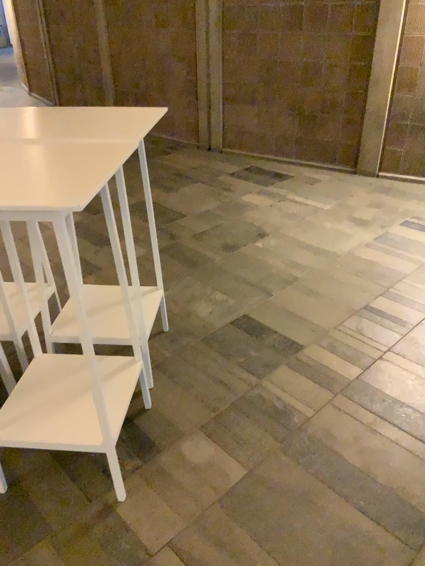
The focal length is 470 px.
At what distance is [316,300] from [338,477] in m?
1.26

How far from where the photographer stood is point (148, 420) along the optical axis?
207 centimetres

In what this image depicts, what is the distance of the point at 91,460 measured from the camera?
188 centimetres

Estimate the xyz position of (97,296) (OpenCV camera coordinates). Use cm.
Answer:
(-59, 10, 242)

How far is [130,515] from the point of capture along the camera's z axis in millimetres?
1677

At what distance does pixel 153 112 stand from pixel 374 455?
5.61 feet

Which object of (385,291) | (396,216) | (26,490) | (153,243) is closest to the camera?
(26,490)

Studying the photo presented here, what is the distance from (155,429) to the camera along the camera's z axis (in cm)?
202

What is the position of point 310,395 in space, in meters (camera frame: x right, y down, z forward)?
(0.46, 0.55, 2.19)

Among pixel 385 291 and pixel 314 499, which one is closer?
pixel 314 499

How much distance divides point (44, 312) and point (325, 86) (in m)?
3.86

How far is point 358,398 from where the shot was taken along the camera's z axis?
2166 mm

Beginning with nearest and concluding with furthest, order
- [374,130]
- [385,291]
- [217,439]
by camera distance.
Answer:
[217,439], [385,291], [374,130]

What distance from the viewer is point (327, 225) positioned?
152 inches

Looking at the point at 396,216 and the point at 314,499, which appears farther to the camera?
the point at 396,216

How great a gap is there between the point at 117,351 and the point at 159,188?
2.93m

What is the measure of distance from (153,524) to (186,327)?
118 centimetres

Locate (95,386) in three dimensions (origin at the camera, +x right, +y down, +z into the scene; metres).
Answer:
(-0.45, 0.42, 1.80)

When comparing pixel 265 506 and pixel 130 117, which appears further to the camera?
pixel 130 117

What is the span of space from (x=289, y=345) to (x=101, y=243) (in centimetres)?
176

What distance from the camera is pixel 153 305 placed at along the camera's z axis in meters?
2.35

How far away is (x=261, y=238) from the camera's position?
367 cm

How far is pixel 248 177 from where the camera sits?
498cm
